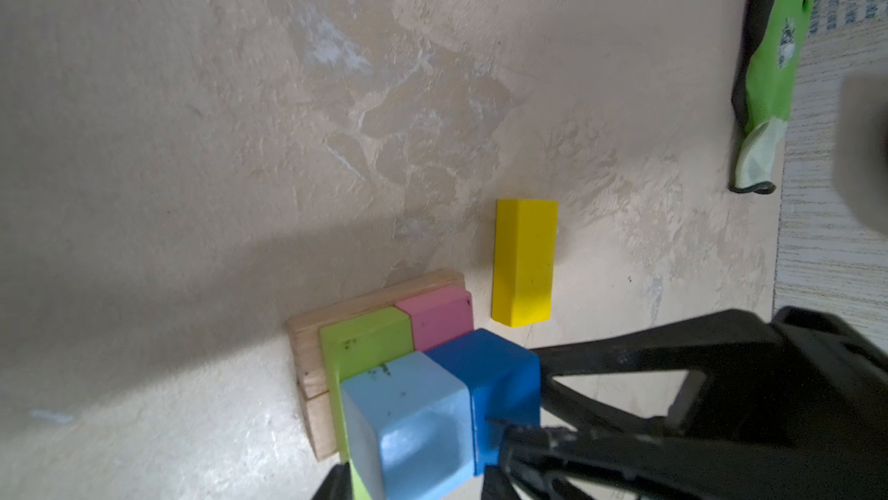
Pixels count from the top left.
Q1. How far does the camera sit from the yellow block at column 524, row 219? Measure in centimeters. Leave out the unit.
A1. 16.8

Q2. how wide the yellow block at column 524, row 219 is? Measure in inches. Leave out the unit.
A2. 1.3

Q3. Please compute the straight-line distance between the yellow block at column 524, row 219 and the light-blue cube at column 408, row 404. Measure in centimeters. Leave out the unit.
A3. 10.6

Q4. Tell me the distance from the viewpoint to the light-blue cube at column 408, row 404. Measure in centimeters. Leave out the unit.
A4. 9.8

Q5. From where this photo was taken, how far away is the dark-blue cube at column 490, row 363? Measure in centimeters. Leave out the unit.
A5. 11.6

